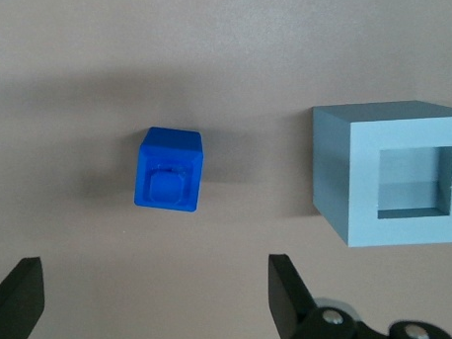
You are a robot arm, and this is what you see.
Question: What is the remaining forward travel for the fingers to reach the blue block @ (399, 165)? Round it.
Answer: 0.12 m.

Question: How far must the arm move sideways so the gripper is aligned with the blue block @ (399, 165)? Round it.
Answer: Right 0.16 m.

